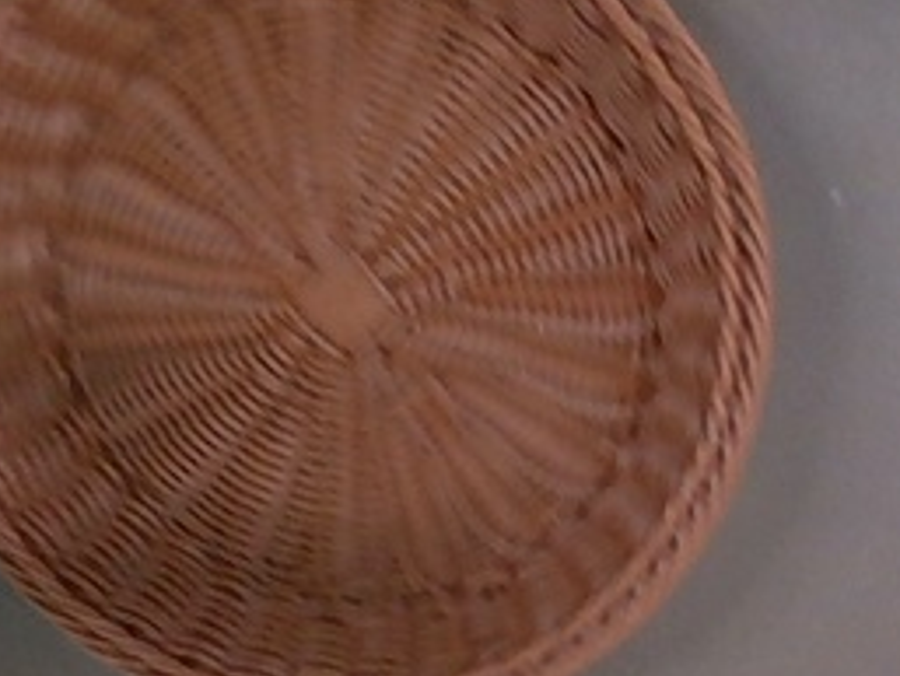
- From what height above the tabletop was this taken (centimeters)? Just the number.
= 50.2
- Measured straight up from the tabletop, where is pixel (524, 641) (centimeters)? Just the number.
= 4.6
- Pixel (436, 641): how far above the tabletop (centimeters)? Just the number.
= 3.2
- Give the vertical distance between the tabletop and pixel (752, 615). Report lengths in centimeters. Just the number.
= 0.0
